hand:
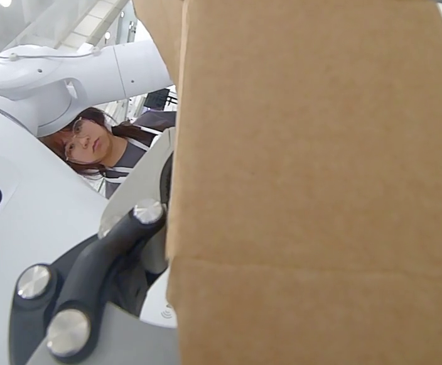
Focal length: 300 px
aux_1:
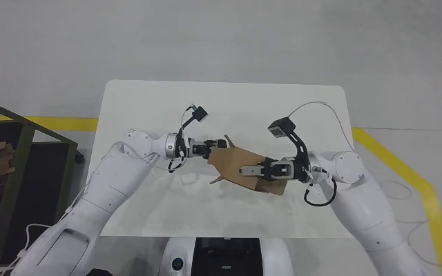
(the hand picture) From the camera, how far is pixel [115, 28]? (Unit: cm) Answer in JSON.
{"result_cm": 562.0}
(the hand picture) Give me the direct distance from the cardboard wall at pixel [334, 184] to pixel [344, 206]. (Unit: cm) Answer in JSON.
{"result_cm": 0.5}
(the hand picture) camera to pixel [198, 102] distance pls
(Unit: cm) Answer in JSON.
{"result_cm": 7.1}
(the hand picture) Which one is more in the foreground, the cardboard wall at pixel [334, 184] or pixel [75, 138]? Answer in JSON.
{"result": "cardboard wall at pixel [334, 184]"}
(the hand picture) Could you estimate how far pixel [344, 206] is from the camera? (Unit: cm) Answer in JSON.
{"result_cm": 6.6}
